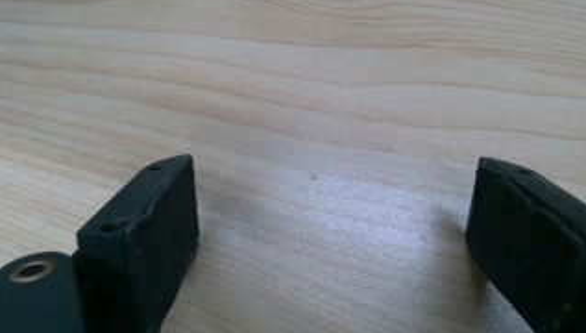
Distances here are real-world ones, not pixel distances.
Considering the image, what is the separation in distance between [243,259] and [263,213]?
0.013 metres

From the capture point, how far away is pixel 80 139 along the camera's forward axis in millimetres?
120

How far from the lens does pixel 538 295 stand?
68 millimetres

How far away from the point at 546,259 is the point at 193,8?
13.5cm

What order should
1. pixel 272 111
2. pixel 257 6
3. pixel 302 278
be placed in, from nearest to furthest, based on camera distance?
pixel 302 278 → pixel 272 111 → pixel 257 6

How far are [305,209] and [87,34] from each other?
10.0 centimetres

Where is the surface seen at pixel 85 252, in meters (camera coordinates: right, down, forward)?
(-0.032, 0.013, 0.063)

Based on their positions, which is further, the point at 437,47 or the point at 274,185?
the point at 437,47

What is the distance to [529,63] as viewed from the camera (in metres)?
0.133

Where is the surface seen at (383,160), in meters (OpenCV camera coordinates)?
(0.026, -0.002, 0.116)

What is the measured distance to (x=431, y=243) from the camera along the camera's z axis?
0.104 meters

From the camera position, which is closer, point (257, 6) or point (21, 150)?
point (21, 150)

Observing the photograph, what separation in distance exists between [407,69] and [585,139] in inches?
2.26

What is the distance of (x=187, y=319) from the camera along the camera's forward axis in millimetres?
96

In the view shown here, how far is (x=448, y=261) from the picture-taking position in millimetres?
102

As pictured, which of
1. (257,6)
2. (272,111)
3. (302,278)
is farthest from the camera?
(257,6)

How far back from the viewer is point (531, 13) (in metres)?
0.145

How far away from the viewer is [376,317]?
95 millimetres

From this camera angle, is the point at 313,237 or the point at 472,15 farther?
the point at 472,15

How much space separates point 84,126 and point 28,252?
39 mm

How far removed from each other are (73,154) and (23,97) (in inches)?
1.19

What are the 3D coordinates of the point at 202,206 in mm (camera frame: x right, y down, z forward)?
(-25, 11, 110)

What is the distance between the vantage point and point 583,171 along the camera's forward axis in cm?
11.4
